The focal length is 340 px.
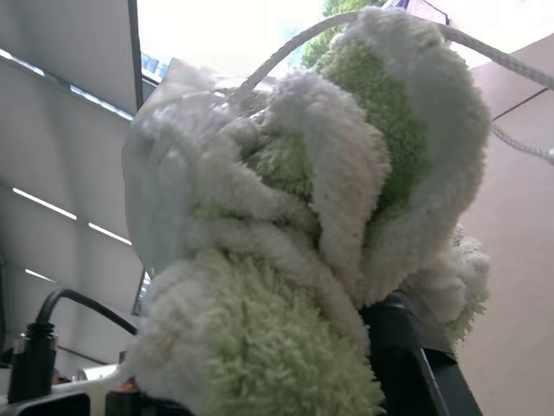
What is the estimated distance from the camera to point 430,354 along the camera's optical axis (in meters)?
0.062

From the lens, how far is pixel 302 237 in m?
0.061

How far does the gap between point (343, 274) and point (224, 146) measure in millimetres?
33

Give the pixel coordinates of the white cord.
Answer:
(286,52)

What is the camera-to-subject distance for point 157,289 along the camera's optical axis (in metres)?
0.064

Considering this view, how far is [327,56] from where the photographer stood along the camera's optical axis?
7.3 cm

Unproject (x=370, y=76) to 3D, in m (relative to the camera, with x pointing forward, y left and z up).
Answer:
(0.064, -0.019, 0.025)

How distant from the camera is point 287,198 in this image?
0.197 feet

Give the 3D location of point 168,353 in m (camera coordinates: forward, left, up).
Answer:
(0.060, 0.018, -0.026)

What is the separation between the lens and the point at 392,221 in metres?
0.061

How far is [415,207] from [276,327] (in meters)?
0.032

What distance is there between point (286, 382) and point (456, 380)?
3.1 centimetres

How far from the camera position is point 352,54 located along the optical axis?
0.067 meters

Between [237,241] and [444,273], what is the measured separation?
1.94 inches

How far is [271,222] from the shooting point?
0.197ft
